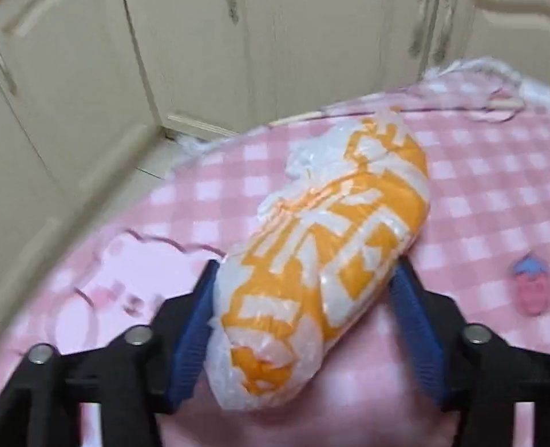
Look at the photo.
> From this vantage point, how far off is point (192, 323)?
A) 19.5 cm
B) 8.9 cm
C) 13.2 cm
B)
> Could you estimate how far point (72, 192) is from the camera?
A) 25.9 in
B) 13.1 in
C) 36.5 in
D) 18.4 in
C)
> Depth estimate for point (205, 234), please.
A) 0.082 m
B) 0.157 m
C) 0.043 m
B)
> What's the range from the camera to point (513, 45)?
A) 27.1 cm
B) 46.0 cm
B)
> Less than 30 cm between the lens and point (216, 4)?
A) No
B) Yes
A)
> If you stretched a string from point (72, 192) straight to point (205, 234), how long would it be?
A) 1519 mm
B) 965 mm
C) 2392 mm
B)
